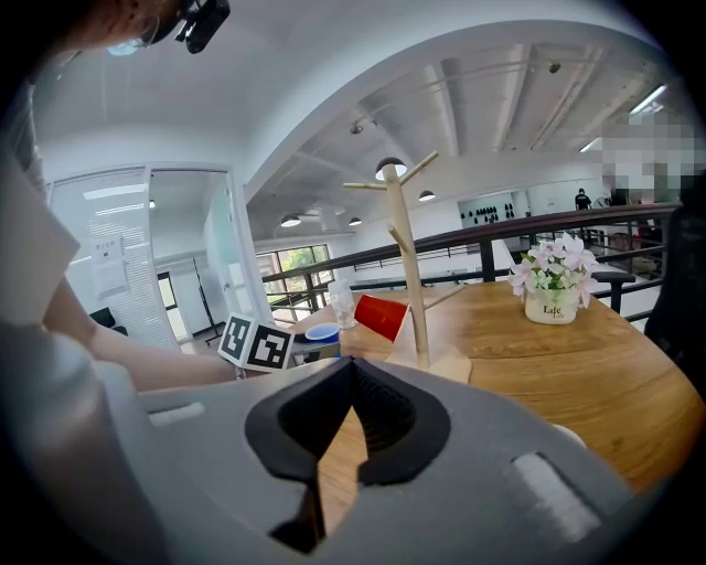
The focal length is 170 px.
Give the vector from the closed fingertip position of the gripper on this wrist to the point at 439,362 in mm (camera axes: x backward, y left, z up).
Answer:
(-146, -157, -100)

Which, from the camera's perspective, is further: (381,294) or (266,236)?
(266,236)

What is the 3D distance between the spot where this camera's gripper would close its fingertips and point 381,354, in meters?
0.269

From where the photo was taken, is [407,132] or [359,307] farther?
[407,132]

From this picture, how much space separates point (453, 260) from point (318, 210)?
199.95 inches

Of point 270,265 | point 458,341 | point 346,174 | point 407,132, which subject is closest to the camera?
point 458,341

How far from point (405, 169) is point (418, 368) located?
280.1 cm

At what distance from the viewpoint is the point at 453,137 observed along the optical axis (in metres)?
3.306

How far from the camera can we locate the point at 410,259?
22.5 centimetres

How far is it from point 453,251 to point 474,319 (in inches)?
253.58

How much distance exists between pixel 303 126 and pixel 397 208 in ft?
4.879

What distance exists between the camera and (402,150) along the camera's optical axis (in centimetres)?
373.0

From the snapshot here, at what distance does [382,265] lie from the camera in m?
7.379

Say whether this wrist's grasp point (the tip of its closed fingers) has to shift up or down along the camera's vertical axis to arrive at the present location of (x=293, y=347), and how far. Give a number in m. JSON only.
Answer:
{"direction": "down", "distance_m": 0.062}

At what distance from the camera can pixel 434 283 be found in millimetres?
866

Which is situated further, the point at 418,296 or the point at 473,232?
the point at 473,232

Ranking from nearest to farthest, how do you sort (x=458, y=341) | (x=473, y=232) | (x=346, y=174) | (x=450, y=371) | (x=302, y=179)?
(x=450, y=371), (x=458, y=341), (x=473, y=232), (x=302, y=179), (x=346, y=174)

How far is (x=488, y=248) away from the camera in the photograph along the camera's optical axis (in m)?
0.655

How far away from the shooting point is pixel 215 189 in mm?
1492

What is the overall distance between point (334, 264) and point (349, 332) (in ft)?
2.624

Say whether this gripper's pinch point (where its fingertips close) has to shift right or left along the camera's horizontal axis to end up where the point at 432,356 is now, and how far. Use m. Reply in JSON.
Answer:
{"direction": "right", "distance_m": 0.153}

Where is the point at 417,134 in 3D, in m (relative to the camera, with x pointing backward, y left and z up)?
(-3.292, -1.604, 3.558)

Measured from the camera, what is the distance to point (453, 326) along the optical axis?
1.202 ft

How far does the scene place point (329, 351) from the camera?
28.0 centimetres

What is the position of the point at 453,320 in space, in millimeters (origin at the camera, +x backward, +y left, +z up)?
(-390, -262, -119)

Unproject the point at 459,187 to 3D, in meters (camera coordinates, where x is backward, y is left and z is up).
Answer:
(-4.916, -3.745, 3.128)

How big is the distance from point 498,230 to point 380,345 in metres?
0.740
